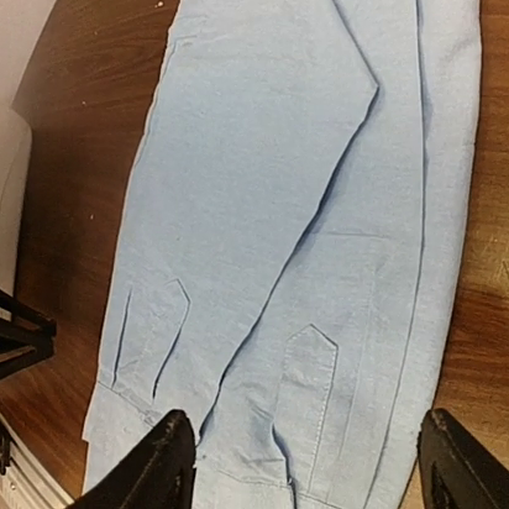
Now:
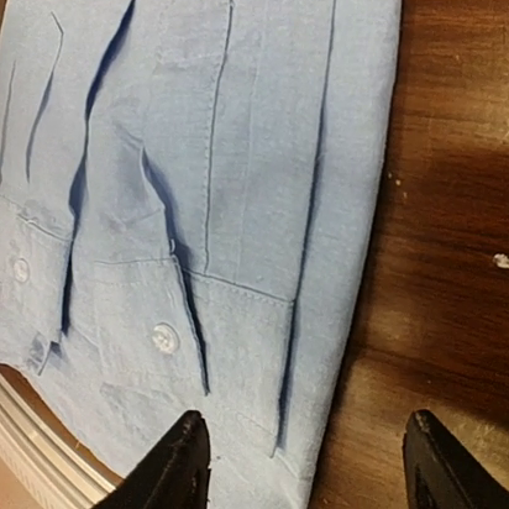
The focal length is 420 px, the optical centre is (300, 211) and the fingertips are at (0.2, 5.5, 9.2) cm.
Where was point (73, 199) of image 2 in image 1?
[202, 428]
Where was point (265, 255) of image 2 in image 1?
[345, 493]
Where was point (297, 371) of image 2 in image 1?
out of view
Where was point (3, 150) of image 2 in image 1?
[118, 357]
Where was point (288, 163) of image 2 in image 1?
[365, 452]
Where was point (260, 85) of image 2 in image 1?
[354, 410]
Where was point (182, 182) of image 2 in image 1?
[298, 447]
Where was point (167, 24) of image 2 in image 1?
[291, 350]
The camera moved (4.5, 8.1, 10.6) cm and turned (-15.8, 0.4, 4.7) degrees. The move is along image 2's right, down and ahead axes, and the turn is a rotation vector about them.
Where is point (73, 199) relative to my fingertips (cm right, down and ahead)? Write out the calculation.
In image 1: (202, 428)
Lens distortion: too large to triangulate
Estimated depth ≈ 17.2 cm
Right of the camera ≈ -10.3 cm
Down from the camera ≈ -0.5 cm
Offset = (right, down, depth) - fingertips = (-10.3, -0.5, 17.2) - (0.2, 5.5, 9.2) = (-10.5, -6.0, 8.0) cm
Between the fingers? no
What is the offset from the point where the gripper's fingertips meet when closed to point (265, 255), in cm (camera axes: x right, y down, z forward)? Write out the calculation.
In image 1: (345, 493)
Lens distortion: too large to triangulate
Estimated depth ≈ 12.3 cm
Right of the camera = (x - centre x) × depth / focal length = (265 - 300) × 12.3 / 420 = -1.0 cm
Down from the camera = (y - centre y) × depth / focal length = (255 - 211) × 12.3 / 420 = 1.3 cm
Offset = (right, down, depth) - fingertips = (-1.0, 1.3, 12.3) - (0.2, 5.5, 9.2) = (-1.2, -4.2, 3.1) cm
Between the fingers? no
